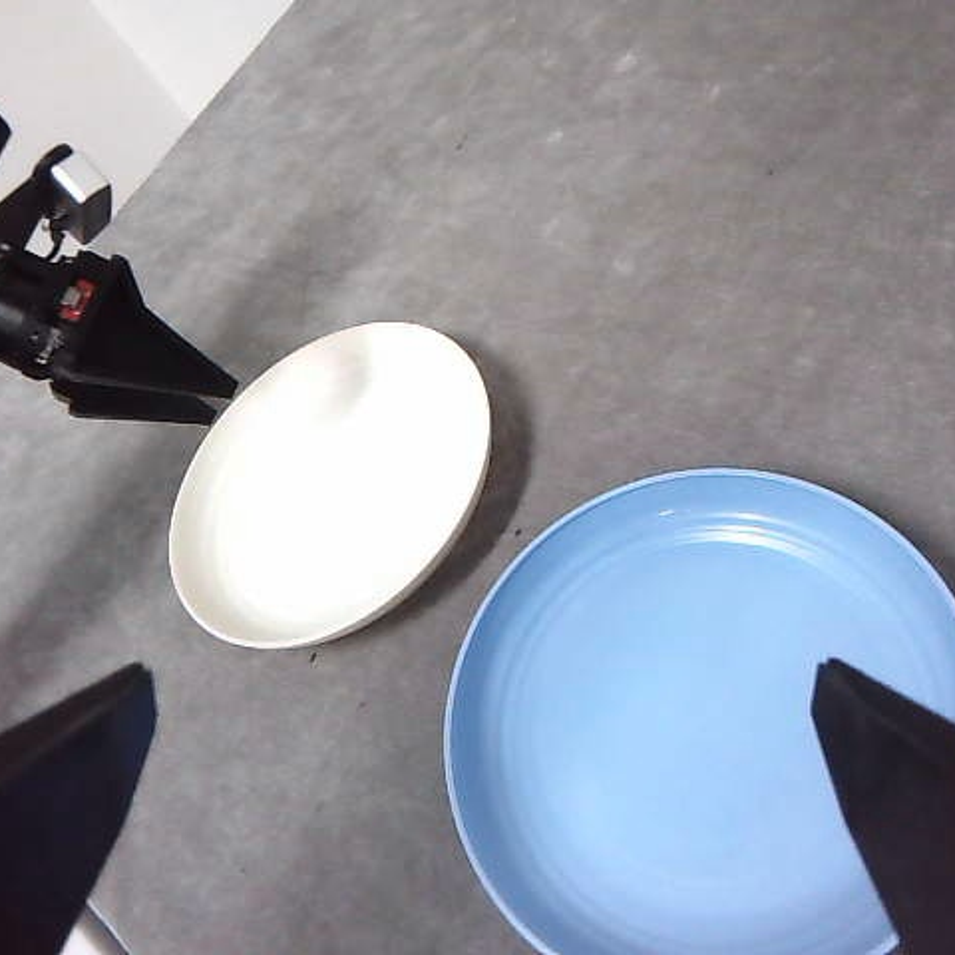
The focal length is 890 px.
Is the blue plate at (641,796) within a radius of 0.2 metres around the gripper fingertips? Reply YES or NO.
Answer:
NO
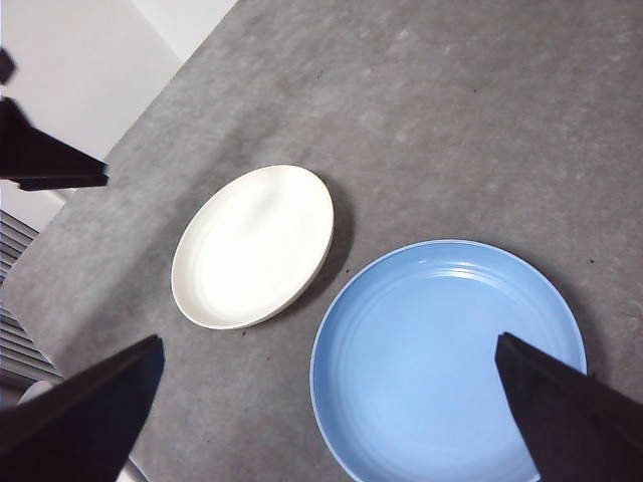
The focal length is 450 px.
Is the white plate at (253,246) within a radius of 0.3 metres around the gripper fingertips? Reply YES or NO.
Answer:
NO
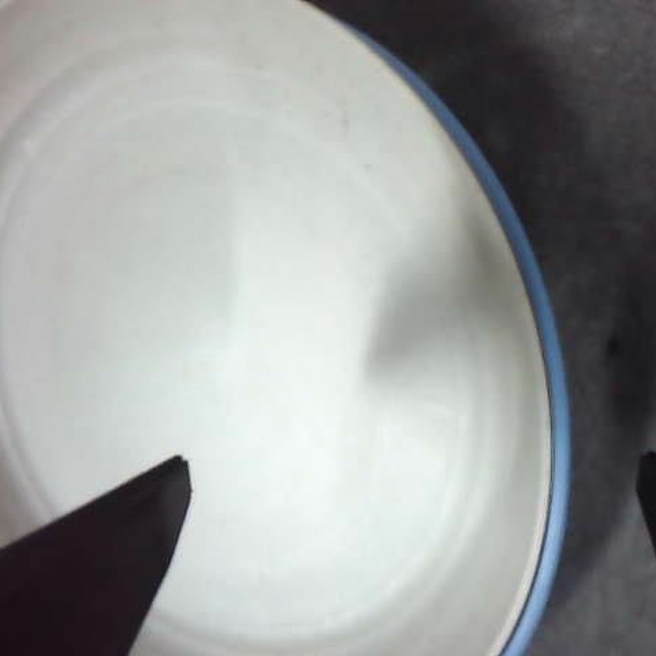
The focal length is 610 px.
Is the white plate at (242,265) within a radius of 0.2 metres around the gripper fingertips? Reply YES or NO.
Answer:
YES
